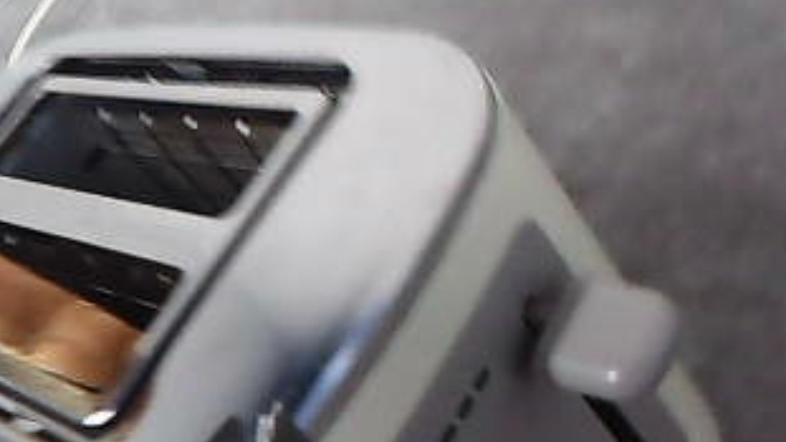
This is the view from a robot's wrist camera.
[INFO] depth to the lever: 0.248 m.
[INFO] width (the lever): 0.025 m.
